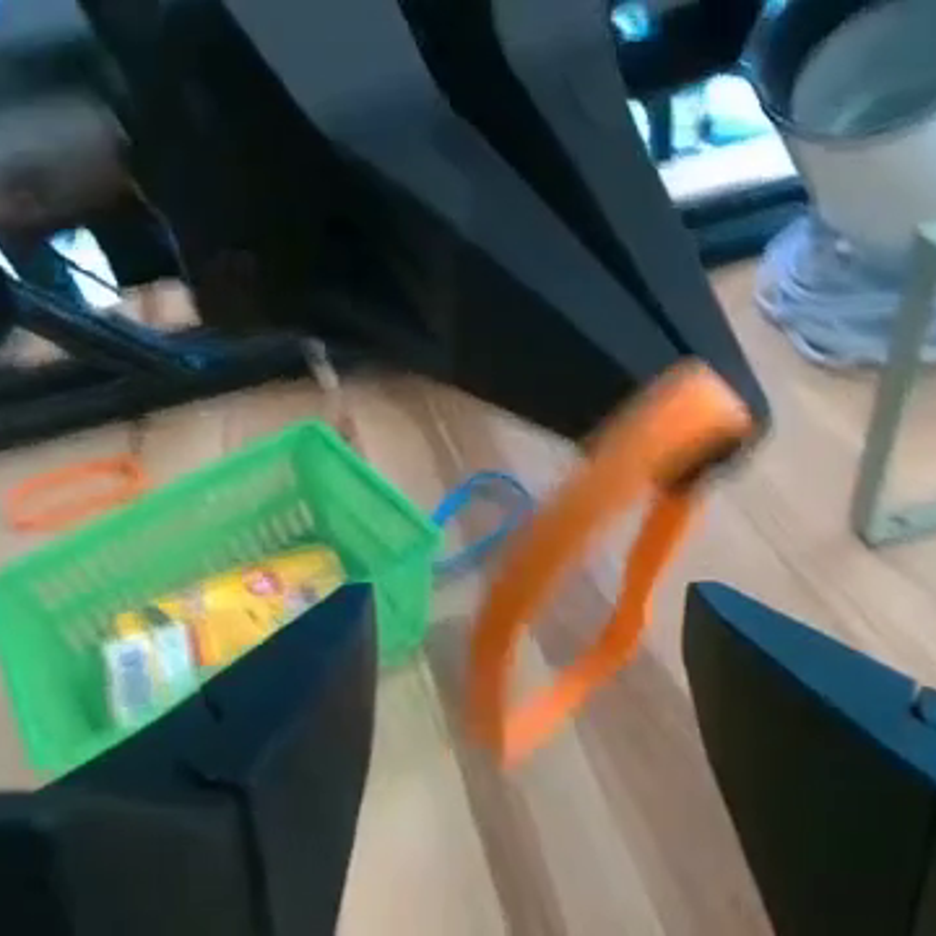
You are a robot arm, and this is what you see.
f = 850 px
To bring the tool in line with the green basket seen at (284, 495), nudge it left.
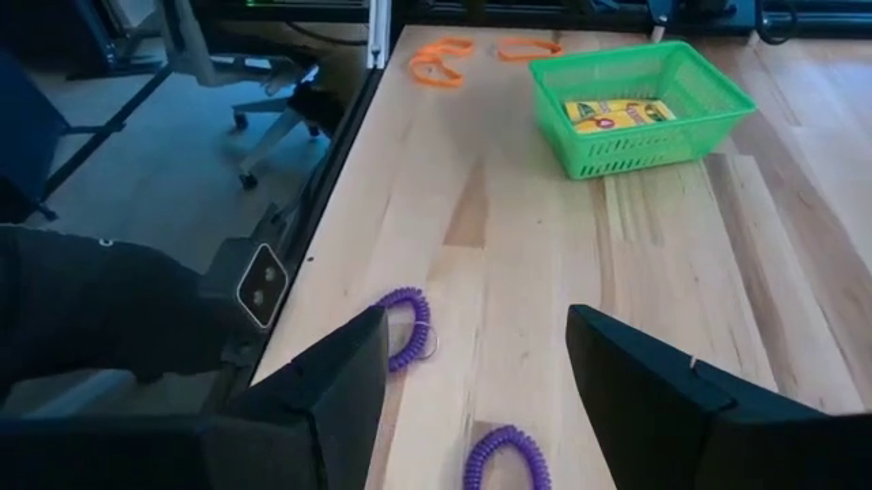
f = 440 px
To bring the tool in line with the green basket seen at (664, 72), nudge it right.
